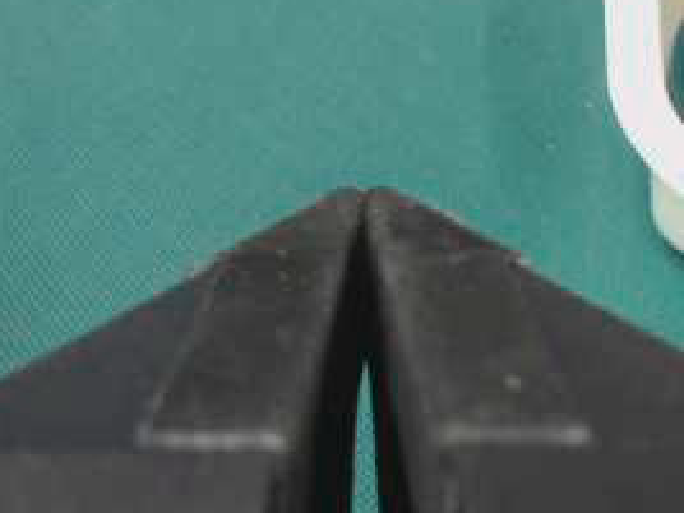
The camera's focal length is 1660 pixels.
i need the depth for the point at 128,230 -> approx. 11.4 in
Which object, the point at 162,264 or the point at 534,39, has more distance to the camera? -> the point at 534,39
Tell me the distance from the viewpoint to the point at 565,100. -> approx. 12.9 in
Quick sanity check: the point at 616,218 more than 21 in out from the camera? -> no
